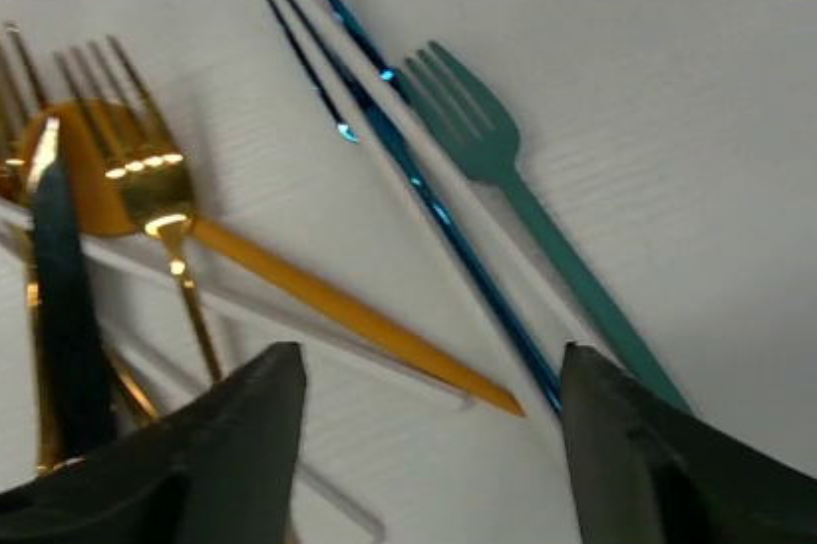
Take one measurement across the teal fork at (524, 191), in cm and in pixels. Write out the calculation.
Physical size ≈ 12.3 cm
Opposite edges: (416, 55), (659, 361)
Size in the image = √((659 − 416)² + (361 − 55)²) = 391 px
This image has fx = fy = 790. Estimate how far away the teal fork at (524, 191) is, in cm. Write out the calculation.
Depth = focal length × physical size / size in the image = 790 × 12.3 / 391 = 24.9 cm
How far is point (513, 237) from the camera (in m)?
0.247
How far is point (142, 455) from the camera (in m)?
0.090
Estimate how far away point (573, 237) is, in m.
0.246
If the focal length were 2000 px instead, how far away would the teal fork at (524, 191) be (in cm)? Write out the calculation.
Depth = focal length × physical size / size in the image = 2000 × 12.3 / 391 = 62.9 cm
